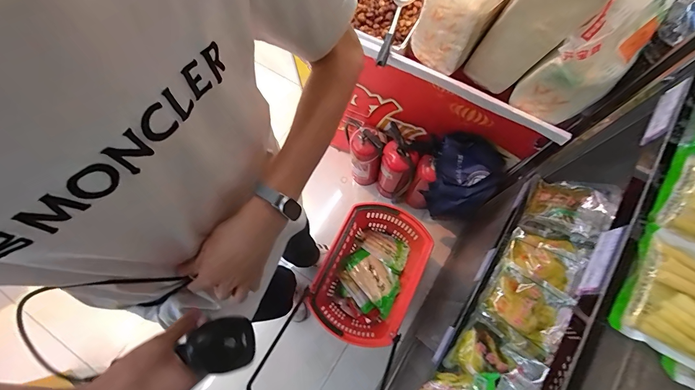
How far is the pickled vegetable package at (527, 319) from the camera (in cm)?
80.4
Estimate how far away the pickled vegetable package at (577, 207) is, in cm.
84.3
